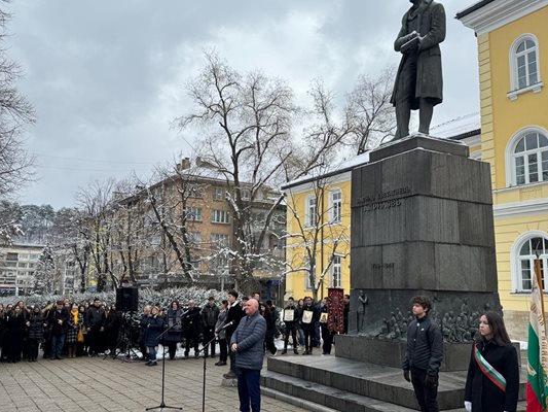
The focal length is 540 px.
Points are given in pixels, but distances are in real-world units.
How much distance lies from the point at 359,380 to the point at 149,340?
28.9 ft

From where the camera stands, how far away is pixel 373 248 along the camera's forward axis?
30.6 ft

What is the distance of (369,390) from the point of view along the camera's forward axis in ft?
24.6

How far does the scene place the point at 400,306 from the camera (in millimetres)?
8517

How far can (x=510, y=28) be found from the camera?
68.4ft

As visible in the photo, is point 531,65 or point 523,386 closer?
point 523,386

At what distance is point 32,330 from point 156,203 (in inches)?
806

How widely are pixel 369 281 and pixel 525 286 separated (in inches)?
506

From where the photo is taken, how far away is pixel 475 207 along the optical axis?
29.7 feet

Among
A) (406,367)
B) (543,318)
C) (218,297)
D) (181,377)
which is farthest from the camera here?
(218,297)

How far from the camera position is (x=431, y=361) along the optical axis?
6.00m

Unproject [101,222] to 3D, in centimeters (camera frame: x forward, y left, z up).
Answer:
(3997, 1272, -125)

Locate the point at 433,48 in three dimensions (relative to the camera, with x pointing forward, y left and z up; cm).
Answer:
(972, -284, 280)

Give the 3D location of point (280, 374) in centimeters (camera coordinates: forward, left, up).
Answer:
(974, -11, -301)

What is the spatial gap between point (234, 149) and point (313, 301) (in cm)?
1850

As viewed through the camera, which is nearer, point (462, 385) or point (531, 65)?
point (462, 385)

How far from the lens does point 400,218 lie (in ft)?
28.9

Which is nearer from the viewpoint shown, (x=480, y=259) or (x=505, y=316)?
(x=480, y=259)

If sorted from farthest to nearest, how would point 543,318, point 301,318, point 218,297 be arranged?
point 218,297
point 301,318
point 543,318

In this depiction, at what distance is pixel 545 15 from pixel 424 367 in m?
17.8

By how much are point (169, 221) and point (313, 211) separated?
9.29 meters

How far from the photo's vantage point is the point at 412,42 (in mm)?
9652

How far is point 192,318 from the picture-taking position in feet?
55.5
